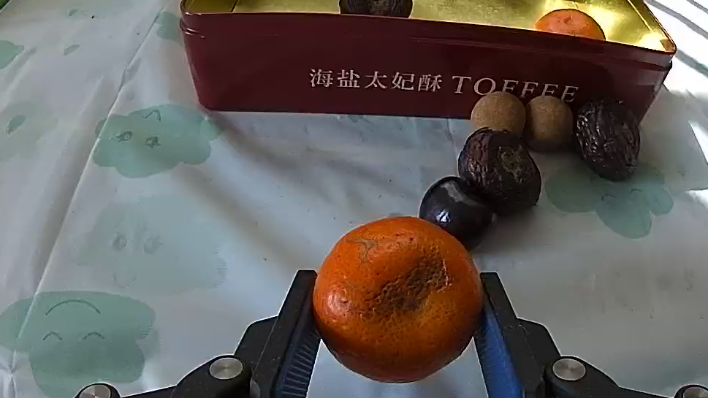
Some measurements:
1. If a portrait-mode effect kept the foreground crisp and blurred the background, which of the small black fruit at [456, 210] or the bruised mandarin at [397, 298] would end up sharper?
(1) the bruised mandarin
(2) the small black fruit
1
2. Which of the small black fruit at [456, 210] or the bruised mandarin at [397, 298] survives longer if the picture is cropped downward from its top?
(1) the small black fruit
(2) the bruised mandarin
2
